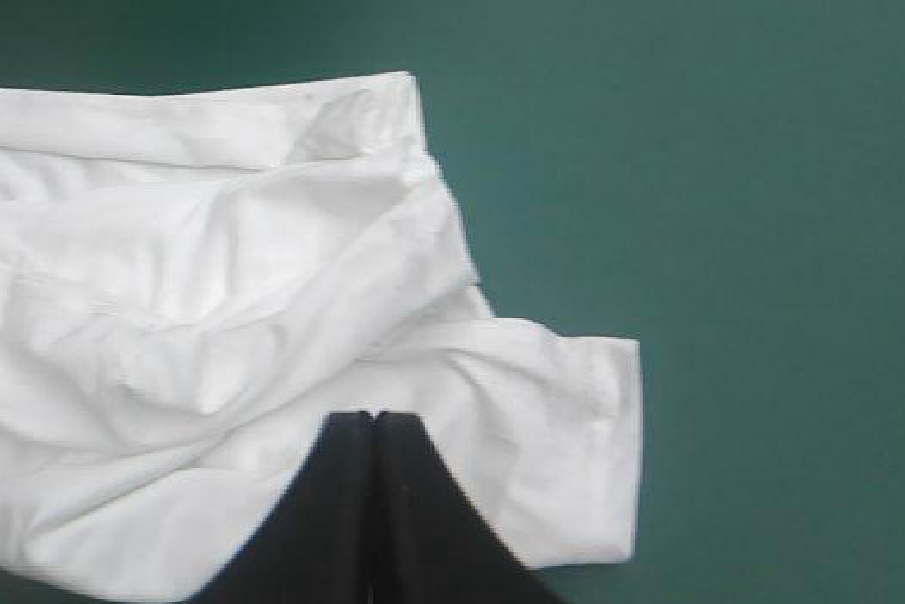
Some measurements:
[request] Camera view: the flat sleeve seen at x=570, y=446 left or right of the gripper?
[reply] right
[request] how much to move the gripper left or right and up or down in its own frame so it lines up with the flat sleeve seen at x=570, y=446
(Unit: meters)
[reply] right by 0.09 m, then down by 0.14 m
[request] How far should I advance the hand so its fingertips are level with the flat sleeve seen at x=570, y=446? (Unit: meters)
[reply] about 0.21 m
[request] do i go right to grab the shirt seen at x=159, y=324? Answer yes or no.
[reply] no
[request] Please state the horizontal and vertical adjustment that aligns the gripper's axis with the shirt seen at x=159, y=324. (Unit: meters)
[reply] left by 0.10 m, then down by 0.10 m
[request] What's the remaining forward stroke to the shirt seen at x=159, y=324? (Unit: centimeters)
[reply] about 26 cm
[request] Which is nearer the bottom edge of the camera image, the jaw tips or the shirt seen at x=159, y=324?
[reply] the jaw tips
